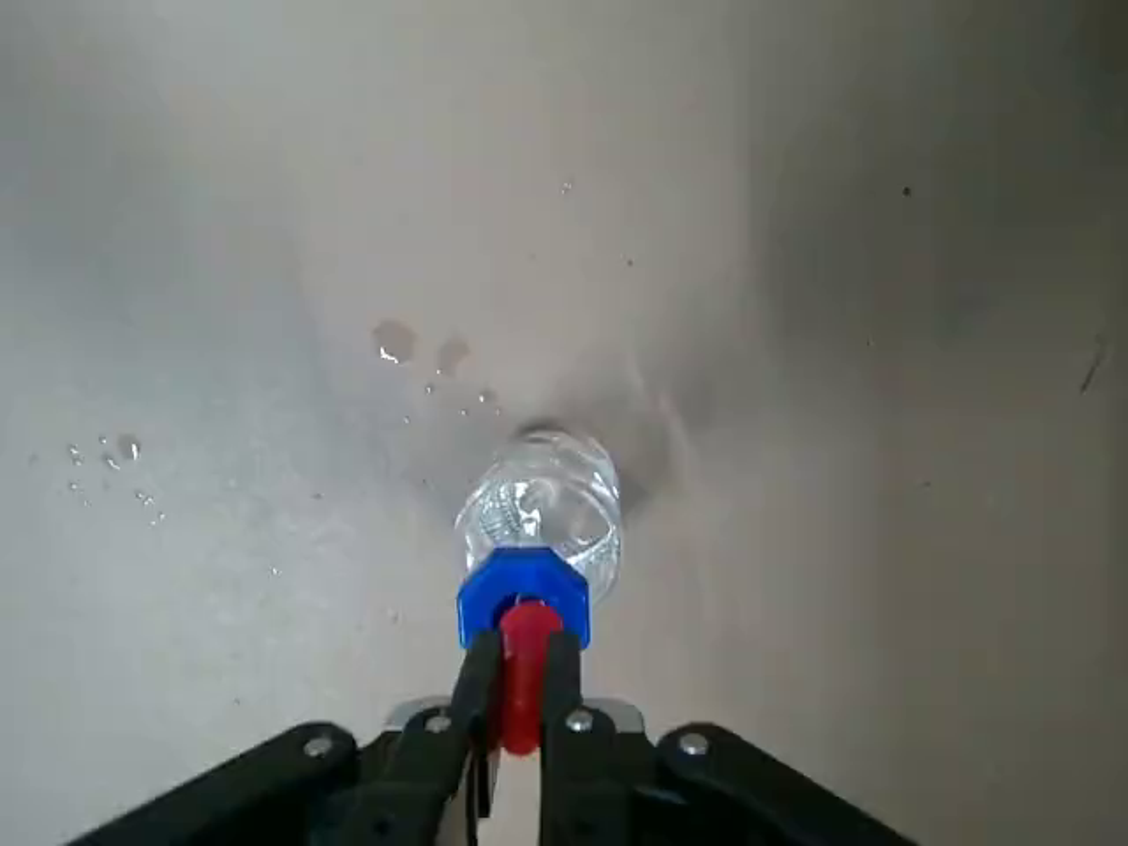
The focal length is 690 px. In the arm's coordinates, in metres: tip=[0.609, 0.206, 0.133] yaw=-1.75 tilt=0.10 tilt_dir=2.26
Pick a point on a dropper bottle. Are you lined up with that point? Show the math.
Dropper bottle: pixel (540, 506)
Spot straight below the gripper: (566, 500)
Gap right in the image ~ -0.003 m
Gap up in the image ~ 0.019 m
Image right, in the arm's axes = (cos(yaw), sin(yaw)) = (cos(-1.75), sin(-1.75)) = (-0.178, -0.984)
Image up, in the arm's axes = (-sin(yaw), cos(yaw)) = (0.984, -0.178)
Move = gap right * image right + gap up * image up = -0.003 * (-0.178, -0.984) + 0.019 * (0.984, -0.178) = (0.019, 0.000) m
Goal = tip + move = (0.609, 0.206) + (0.019, 0.000) = (0.628, 0.206) m
Length of the move = sqrt(0.019**2 + 0.000**2) = 0.019 m
Lined up (within 0.02 m)? 0.019 < 0.02, so yes
